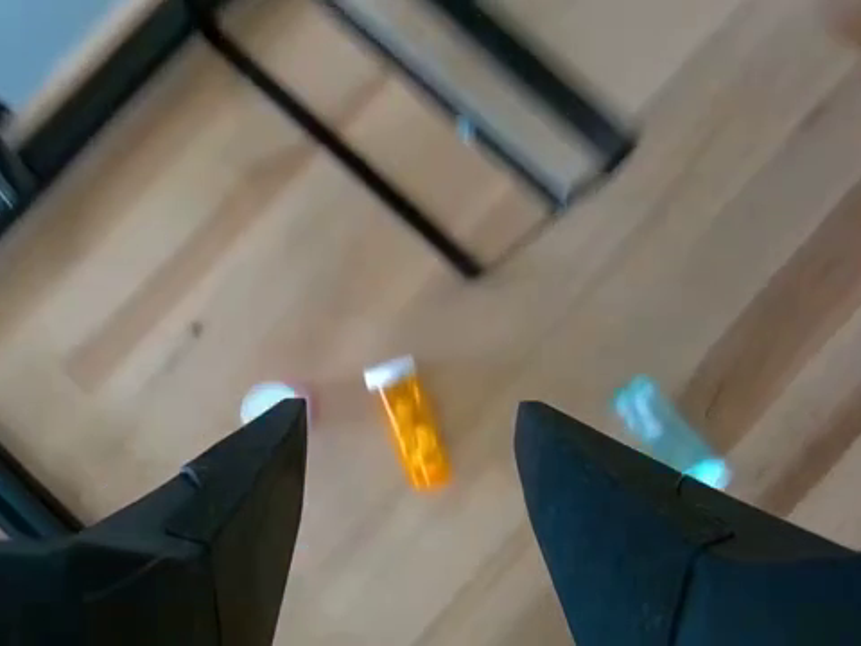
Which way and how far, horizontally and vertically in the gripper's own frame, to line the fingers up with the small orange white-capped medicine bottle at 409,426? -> Right 10 mm / down 93 mm
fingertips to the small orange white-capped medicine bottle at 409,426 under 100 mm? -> No
